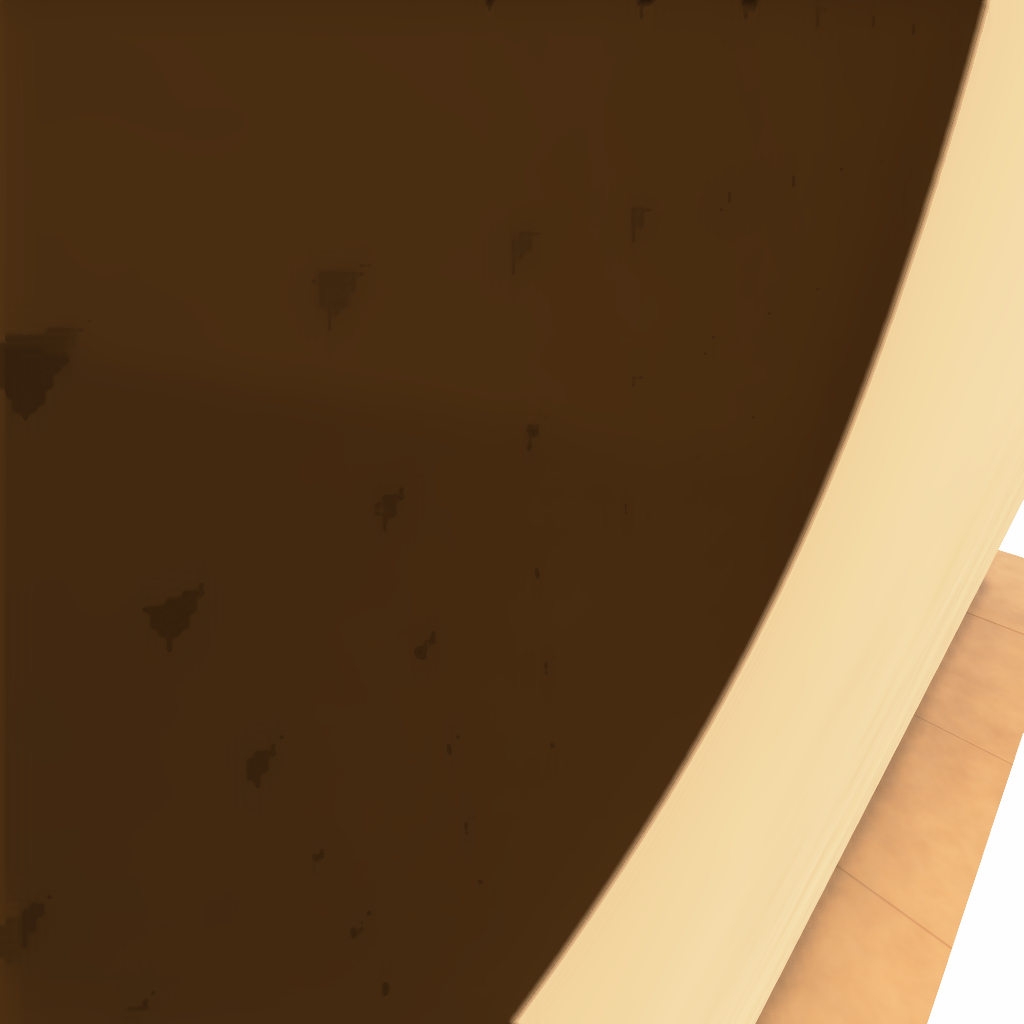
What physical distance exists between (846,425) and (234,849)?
10.17 inches

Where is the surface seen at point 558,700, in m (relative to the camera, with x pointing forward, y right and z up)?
(0.139, 0.012, -0.049)

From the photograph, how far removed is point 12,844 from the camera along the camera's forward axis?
6.1 cm

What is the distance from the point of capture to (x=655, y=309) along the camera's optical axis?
10.9cm

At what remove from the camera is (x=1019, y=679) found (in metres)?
1.740

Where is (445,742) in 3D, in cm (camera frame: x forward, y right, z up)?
(11.1, -1.4, -4.8)

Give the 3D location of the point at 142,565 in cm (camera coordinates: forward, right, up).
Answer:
(6.0, -4.1, -0.6)

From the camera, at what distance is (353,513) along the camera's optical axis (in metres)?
0.076

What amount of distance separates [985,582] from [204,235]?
9.226ft

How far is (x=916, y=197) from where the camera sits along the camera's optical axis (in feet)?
0.634

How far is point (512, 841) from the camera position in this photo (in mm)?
150

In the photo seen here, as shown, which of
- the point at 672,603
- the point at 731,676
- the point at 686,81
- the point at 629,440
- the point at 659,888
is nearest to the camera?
the point at 659,888

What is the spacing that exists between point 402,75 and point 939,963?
179.3cm

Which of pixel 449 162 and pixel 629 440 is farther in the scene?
pixel 629 440

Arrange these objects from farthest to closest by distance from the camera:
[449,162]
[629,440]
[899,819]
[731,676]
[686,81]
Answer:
[899,819] > [731,676] > [629,440] > [686,81] > [449,162]

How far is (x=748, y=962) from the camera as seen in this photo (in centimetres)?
8.6

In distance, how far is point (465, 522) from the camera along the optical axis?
0.093 metres

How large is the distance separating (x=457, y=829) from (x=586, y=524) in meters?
0.079

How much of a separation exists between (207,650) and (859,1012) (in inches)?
65.28

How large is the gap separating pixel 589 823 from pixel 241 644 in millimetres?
160

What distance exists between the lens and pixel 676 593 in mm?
169

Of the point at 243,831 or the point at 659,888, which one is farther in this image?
the point at 243,831
